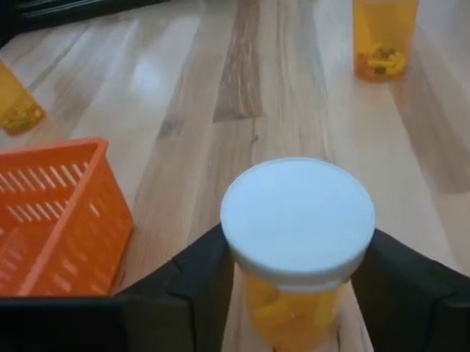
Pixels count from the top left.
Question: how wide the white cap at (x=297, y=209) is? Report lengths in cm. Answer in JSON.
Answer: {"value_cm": 4.6}

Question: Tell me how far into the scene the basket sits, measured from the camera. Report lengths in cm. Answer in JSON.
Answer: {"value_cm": 20.3}

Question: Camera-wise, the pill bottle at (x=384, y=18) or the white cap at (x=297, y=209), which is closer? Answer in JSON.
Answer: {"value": "white cap"}

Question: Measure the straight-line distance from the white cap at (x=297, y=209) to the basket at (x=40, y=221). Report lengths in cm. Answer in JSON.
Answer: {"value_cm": 18.8}

